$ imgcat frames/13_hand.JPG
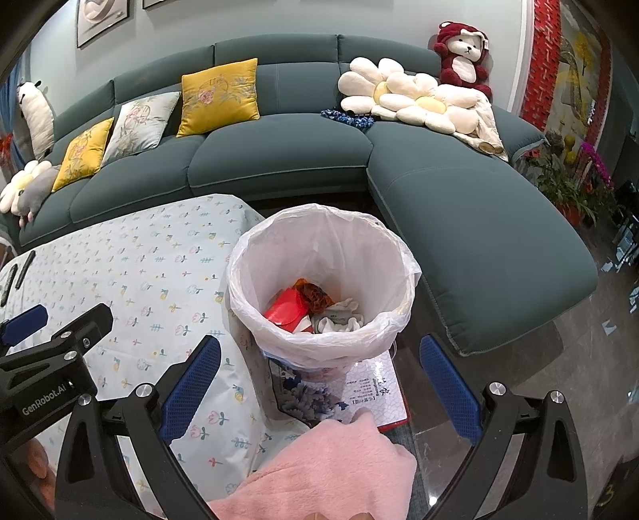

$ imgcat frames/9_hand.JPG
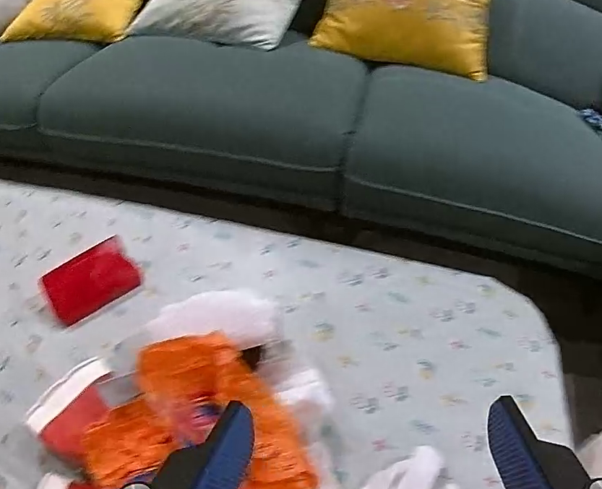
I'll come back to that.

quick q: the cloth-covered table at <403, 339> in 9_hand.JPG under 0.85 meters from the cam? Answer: Yep.
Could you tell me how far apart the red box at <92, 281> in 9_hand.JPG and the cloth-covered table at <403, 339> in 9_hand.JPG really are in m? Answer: Somewhere around 0.293 meters.
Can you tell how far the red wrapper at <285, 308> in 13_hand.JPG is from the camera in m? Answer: 0.432 meters or so.
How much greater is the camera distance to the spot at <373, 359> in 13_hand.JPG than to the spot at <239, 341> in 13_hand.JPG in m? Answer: by 0.216 meters
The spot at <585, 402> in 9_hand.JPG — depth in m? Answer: 0.820 meters or so.
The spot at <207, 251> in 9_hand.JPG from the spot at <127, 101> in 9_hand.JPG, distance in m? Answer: I'd say 0.546 meters.
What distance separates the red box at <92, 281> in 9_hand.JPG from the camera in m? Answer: The red box at <92, 281> in 9_hand.JPG sits about 0.379 meters away.
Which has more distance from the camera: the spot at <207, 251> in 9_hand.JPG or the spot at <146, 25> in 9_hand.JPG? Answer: The spot at <146, 25> in 9_hand.JPG.
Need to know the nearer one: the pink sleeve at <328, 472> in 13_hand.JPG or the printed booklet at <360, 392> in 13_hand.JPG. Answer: The pink sleeve, by the look of it.
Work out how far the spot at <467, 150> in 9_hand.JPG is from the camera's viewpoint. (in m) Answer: Close to 0.771 meters.
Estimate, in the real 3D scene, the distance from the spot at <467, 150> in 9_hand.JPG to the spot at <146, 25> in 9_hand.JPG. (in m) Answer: It comes to 0.849 meters.
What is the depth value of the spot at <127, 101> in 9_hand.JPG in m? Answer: About 0.828 meters.
